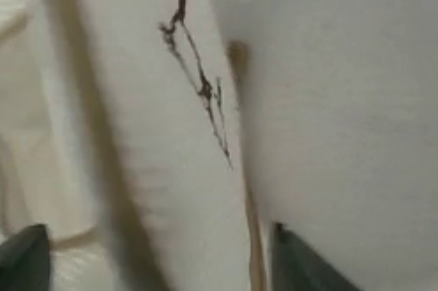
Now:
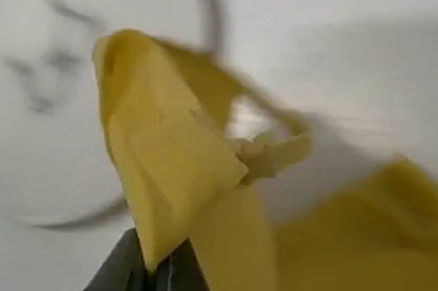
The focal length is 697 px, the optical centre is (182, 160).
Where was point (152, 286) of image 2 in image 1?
on the gripper
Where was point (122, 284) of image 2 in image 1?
on the gripper
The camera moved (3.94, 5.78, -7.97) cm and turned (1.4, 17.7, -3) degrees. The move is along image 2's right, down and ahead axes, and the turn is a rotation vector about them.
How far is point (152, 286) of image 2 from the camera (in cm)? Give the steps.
Same point in image 1: it moves with the camera, so can't triangulate
Depth ≈ 11.0 cm
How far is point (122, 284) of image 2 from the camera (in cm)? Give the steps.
Same point in image 1: it moves with the camera, so can't triangulate
Depth ≈ 10.8 cm
